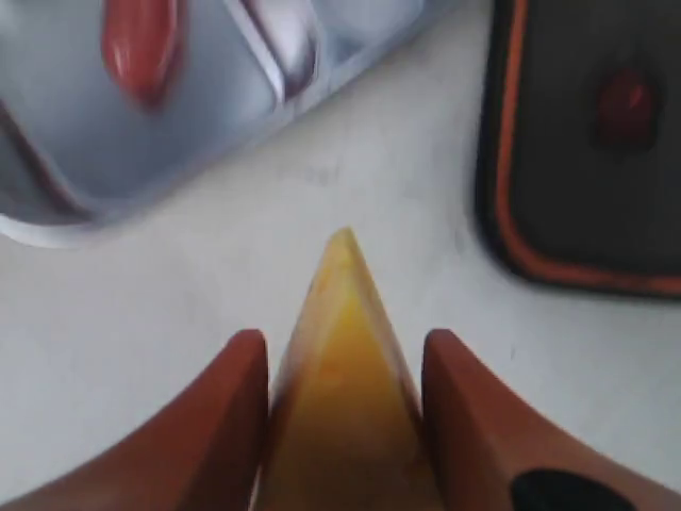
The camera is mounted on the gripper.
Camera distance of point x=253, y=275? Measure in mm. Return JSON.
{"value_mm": 236}
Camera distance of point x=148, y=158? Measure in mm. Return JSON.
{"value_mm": 225}
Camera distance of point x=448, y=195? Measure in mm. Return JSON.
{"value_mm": 253}
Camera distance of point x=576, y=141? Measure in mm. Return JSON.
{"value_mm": 262}
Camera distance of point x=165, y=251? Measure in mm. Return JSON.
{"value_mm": 228}
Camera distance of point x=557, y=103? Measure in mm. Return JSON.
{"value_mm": 259}
